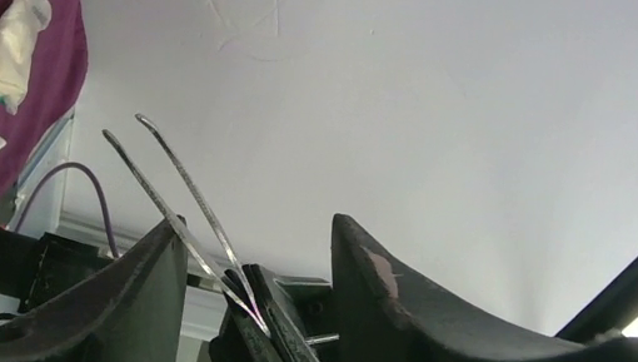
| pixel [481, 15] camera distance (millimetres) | 680 |
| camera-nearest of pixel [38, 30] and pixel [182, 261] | pixel [182, 261] |
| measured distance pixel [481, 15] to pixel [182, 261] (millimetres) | 638 |
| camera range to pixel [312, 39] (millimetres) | 701 |
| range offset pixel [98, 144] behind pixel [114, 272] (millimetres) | 701 |
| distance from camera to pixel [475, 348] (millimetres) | 61 |
